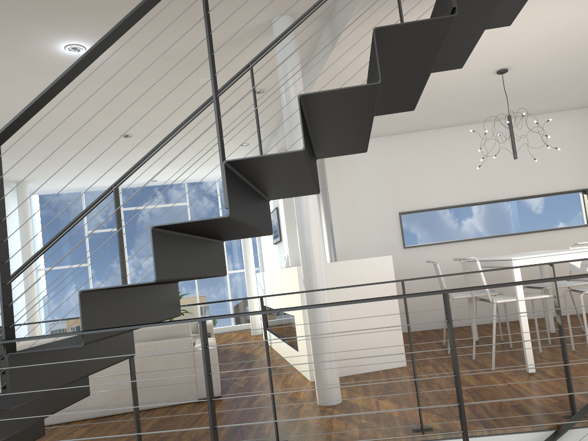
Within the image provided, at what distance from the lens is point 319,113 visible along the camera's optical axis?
67.5 inches

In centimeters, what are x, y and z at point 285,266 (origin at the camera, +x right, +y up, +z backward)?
(-9, -33, -524)

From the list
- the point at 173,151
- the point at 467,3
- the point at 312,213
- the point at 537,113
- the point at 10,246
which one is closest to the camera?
the point at 467,3

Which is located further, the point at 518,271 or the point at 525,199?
the point at 525,199

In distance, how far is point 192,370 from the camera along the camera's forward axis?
11.5ft

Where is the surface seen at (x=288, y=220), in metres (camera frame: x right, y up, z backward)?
(-0.06, 0.16, -5.80)

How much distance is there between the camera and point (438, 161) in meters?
5.67

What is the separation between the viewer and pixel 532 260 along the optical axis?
321 centimetres

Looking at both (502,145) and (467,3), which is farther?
(502,145)

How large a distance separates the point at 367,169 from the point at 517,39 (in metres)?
2.45

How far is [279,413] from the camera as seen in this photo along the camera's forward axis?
296cm

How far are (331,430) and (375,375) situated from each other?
119 centimetres

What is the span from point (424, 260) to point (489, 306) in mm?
851

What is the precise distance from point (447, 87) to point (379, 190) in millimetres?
1631

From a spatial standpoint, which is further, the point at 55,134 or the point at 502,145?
the point at 502,145

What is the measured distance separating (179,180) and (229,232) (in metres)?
6.04

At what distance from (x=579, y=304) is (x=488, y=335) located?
1.39m

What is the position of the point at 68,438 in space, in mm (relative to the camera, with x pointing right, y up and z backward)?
(-1320, -1195, -2973)

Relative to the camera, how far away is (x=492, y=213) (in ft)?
18.6

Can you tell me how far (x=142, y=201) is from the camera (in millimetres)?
7943

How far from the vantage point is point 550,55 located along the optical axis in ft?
12.6

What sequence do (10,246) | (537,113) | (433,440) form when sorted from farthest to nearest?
(10,246) > (537,113) > (433,440)

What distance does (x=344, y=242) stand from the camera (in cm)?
573
